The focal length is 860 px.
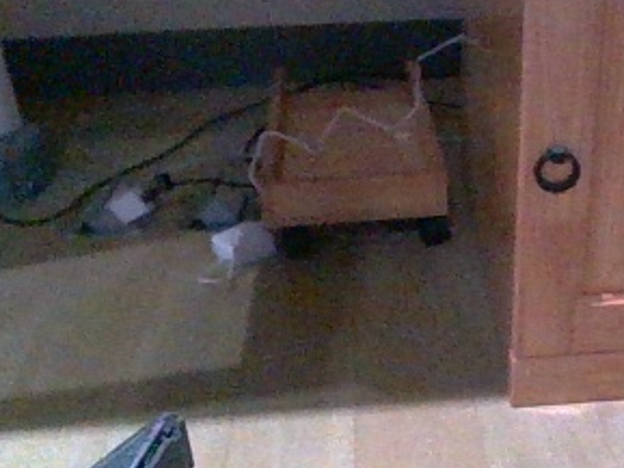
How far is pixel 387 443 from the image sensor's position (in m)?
0.889

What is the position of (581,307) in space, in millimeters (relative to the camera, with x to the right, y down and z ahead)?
(257, 70, 794)

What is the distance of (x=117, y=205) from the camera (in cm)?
144.0

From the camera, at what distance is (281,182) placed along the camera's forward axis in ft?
4.204

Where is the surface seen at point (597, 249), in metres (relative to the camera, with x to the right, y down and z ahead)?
(0.265, 0.014, 0.774)

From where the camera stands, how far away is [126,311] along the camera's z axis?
1178 mm

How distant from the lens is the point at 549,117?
0.733 metres

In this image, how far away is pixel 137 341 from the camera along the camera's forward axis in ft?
3.658

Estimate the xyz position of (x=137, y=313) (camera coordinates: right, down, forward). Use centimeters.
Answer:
(-22.2, 10.5, 117.0)

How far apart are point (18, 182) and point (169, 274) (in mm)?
400

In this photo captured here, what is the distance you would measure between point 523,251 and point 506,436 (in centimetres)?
21.6

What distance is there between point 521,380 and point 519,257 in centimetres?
13.4

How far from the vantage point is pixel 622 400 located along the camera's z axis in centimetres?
83.7

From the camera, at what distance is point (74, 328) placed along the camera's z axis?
115.8 centimetres

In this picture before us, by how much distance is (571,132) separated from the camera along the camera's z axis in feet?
2.411
